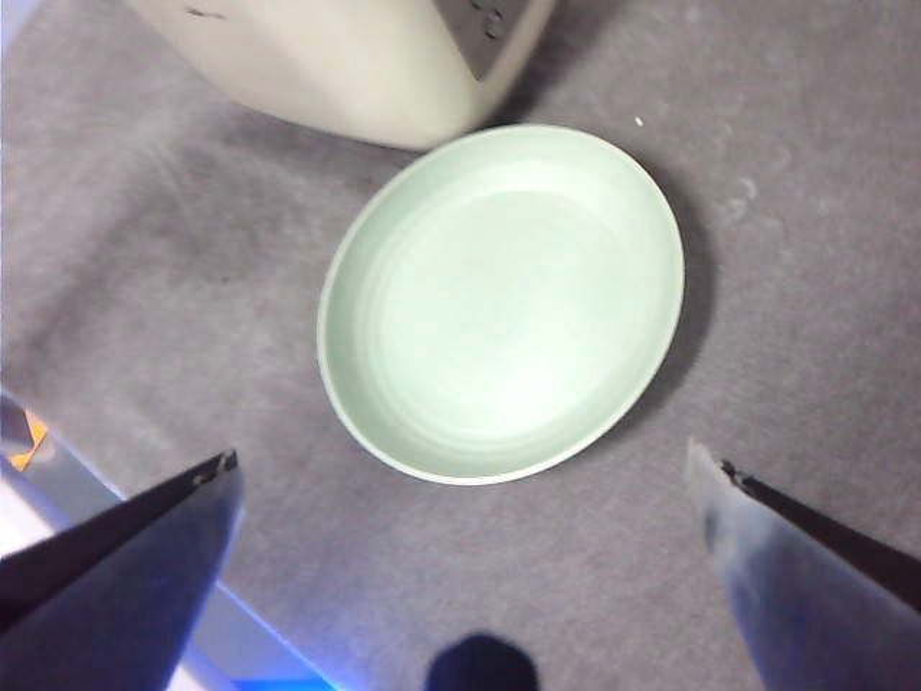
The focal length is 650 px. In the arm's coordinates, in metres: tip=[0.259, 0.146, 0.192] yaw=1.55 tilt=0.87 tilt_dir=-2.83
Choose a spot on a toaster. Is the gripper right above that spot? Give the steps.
Toaster: at (395, 72)
Spot straight below the gripper: (613, 564)
Gap right in the image: about -0.077 m
Gap up in the image: about 0.230 m
Image right, in the arm's axes = (cos(yaw), sin(yaw)) = (cos(1.55), sin(1.55)) = (0.021, 1.000)
Image up, in the arm's axes = (-sin(yaw), cos(yaw)) = (-1.000, 0.021)
Move = gap right * image right + gap up * image up = -0.077 * (0.021, 1.000) + 0.230 * (-1.000, 0.021) = (-0.232, -0.072) m
New position = tip + move = (0.259, 0.146) + (-0.232, -0.072) = (0.027, 0.074) m
Length of the move = sqrt((-0.232)^2 + (-0.072)^2) = 0.243 m
Lined up (within 0.02 m)? 0.243 >= 0.02, so no
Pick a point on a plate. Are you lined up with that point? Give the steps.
Plate: at (500, 303)
Spot straight below the gripper: (613, 564)
Gap right in the image: about -0.049 m
Gap up in the image: about 0.135 m
Image right, in the arm's axes = (cos(yaw), sin(yaw)) = (cos(1.55), sin(1.55)) = (0.021, 1.000)
Image up, in the arm's axes = (-sin(yaw), cos(yaw)) = (-1.000, 0.021)
Move = gap right * image right + gap up * image up = -0.049 * (0.021, 1.000) + 0.135 * (-1.000, 0.021) = (-0.136, -0.046) m
New position = tip + move = (0.259, 0.146) + (-0.136, -0.046) = (0.123, 0.100) m
Length of the move = sqrt((-0.136)^2 + (-0.046)^2) = 0.144 m
Lined up (within 0.02 m)? 0.144 >= 0.02, so no
